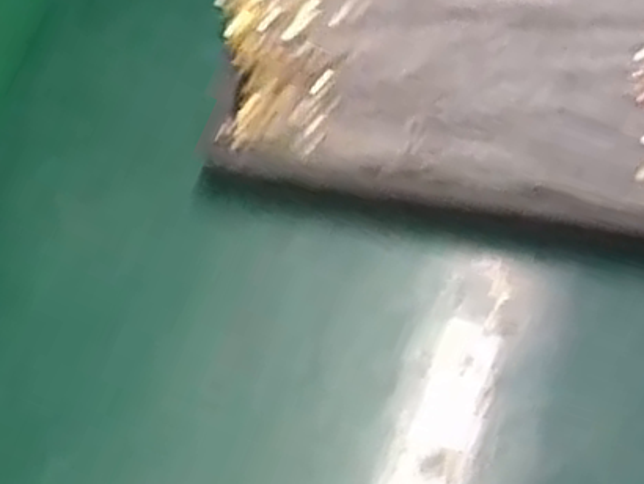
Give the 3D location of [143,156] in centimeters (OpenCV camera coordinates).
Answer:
(-7.4, -3.5, 47.5)

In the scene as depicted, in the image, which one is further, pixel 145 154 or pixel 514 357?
pixel 145 154

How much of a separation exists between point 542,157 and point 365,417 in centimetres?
12.1

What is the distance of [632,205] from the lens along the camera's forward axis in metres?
0.420

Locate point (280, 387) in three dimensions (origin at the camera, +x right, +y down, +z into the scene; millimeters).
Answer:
(-16, 56, 428)

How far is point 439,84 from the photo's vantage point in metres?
0.443

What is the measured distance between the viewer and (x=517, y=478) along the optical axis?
1.296 feet

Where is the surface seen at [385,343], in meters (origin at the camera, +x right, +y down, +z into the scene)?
(0.024, 0.039, 0.428)

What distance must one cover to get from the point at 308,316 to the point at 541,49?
5.53 inches

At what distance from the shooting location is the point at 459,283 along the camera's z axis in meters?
0.433

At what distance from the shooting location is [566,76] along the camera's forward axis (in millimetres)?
437

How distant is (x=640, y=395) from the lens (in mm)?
403

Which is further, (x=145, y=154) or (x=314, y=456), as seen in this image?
(x=145, y=154)

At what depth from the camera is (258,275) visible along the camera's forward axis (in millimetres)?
448

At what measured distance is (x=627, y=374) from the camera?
0.407 m

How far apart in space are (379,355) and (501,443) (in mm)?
59

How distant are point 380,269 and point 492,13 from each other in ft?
0.374

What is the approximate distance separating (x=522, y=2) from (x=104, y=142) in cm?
18.2

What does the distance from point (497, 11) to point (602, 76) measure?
5.2 cm

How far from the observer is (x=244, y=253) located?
452 millimetres
